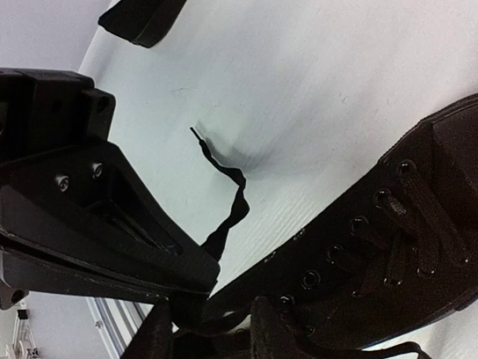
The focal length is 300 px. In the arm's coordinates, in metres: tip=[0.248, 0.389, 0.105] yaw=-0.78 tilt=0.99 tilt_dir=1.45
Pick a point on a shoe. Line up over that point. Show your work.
Shoe: pixel (401, 252)
Where the gripper would land: (292, 285)
Offset right in the image ~ 0.050 m
Offset up in the image ~ 0.013 m
Image right, in the arm's axes = (cos(yaw), sin(yaw)) = (cos(-0.78), sin(-0.78)) = (0.711, -0.703)
Image up, in the arm's axes = (-sin(yaw), cos(yaw)) = (0.703, 0.711)
Move = offset right * image right + offset up * image up = 0.050 * (0.711, -0.703) + 0.013 * (0.703, 0.711) = (0.045, -0.026) m
Target = tip + move = (0.248, 0.389) + (0.045, -0.026) = (0.293, 0.363) m
Length of the move = sqrt(0.045**2 + (-0.026)**2) = 0.052 m
Lined up to begin with (within 0.02 m)? 0.052 >= 0.02, so no
